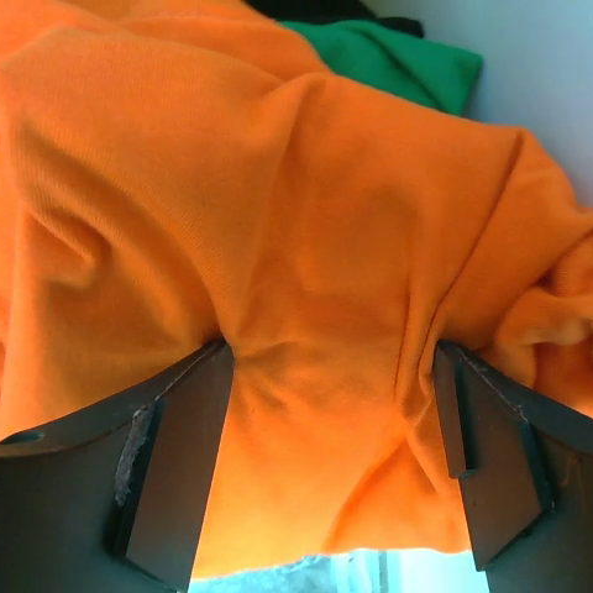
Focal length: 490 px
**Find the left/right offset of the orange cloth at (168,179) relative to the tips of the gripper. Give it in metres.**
0.039 left

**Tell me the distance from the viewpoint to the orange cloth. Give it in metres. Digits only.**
0.117

